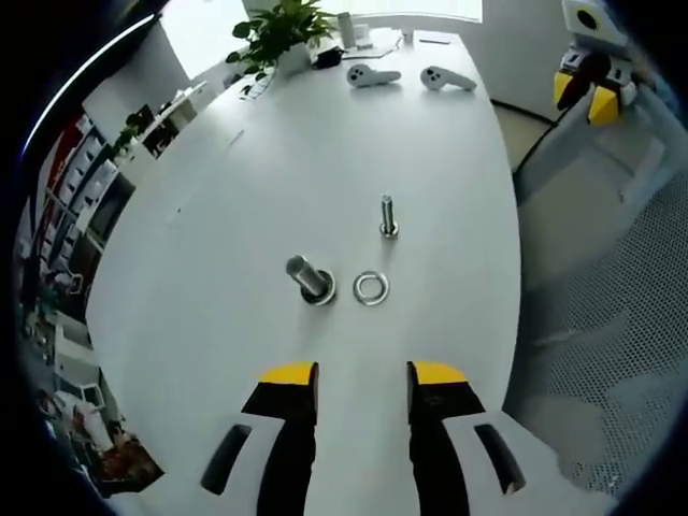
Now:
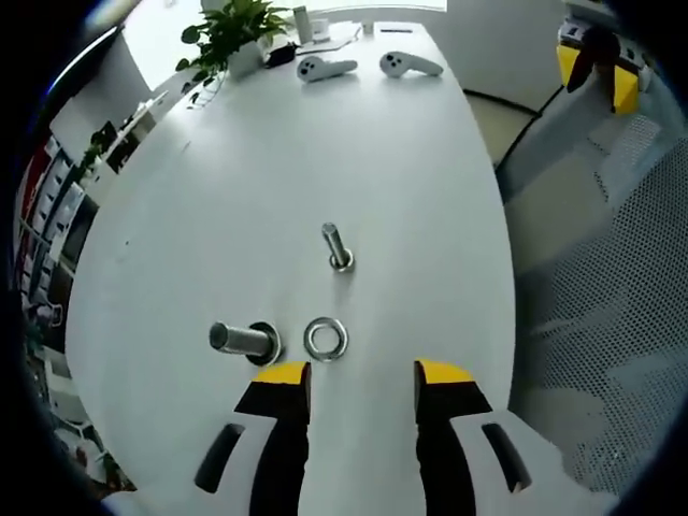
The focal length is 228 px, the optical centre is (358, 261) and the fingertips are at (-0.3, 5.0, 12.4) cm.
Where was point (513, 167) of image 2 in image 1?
[527, 173]
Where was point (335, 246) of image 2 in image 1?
[388, 214]
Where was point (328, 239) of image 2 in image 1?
[384, 206]
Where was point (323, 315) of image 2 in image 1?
[371, 269]
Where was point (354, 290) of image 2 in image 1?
[395, 255]
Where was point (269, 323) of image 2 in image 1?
[326, 270]
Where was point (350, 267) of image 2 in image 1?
[394, 235]
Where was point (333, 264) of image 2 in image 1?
[382, 231]
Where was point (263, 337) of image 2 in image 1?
[322, 280]
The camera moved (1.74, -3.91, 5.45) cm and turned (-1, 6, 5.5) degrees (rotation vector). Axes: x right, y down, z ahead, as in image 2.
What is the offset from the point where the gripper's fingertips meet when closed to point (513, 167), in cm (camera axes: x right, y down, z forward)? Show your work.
In image 1: (527, 173)
Lens distortion: too large to triangulate
Depth ≈ 20.9 cm
Right of the camera ≈ 18.4 cm
Down from the camera ≈ -11.2 cm
Offset = (right, down, depth) − fingertips = (18.4, -11.2, 20.9) − (-0.3, 5.0, 12.4) = (18.7, -16.2, 8.5) cm
Between the fingers? no
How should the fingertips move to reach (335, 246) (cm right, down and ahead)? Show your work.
In image 1: (388, 214)
Lens distortion: small
With the camera's turn undone = (388, 214) rotated by (1, -6, -5.5) degrees = (359, 209)
Shift in y = 209 − 246 = -37 px
Pixels from centre = 209 − 261 = -52 px
Depth = (focal length × move down − pixels from centre × move ahead) ÷ shift = (228 × (-3.91) − (-52) × 5.45) ÷ (-37) = (-891.48 − (-283.4)) ÷ (-37) = -608.08 ÷ (-37) = 16.4 cm
Right of the camera = (x − centre x) × depth ÷ focal length = (335 − 358) × 16.4 ÷ 228 = -1.7 cm
Down from the camera = (y − centre y) × depth ÷ focal length = (246 − 261) × 16.4 ÷ 228 = -1.1 cm
Offset = (right, down, depth) − fingertips = (-1.7, -1.1, 16.4) − (-0.3, 5.0, 12.4) = (-1.4, -6.1, 4.0) cm
Between the fingers? no
